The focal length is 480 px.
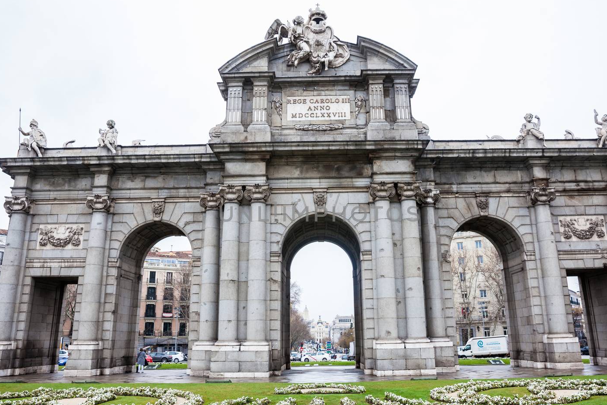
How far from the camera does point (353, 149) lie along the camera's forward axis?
23.2m

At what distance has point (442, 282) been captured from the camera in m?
23.8

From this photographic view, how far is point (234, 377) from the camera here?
68.4 ft

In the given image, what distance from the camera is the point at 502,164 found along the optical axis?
25.5 meters

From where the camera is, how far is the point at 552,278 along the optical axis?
23.5 meters

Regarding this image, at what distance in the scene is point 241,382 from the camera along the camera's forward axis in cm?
1904

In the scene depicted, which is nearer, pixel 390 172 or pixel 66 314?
pixel 390 172

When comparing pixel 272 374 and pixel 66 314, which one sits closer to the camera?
pixel 272 374

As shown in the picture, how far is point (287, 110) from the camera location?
82.5ft

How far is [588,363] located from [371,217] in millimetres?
16981

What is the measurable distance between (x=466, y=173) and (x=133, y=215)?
18.0 metres

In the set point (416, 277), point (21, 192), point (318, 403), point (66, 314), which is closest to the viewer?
point (318, 403)

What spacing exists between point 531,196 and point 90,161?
914 inches

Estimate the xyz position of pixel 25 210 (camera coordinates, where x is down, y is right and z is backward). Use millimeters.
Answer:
(453, -14733, -25906)

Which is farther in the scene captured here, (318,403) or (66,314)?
(66,314)

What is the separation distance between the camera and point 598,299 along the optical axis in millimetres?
25921

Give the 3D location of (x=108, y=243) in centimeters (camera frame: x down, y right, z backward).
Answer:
(214, -1027, -2558)

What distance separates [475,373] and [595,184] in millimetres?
12537

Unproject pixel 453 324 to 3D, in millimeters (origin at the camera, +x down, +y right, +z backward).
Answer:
(6052, 7440, -23501)

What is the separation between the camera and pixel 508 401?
12.5 meters

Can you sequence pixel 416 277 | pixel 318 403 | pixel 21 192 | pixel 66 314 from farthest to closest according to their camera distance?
pixel 66 314, pixel 21 192, pixel 416 277, pixel 318 403

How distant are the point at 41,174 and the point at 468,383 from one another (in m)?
23.9

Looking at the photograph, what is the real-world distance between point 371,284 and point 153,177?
13.0m
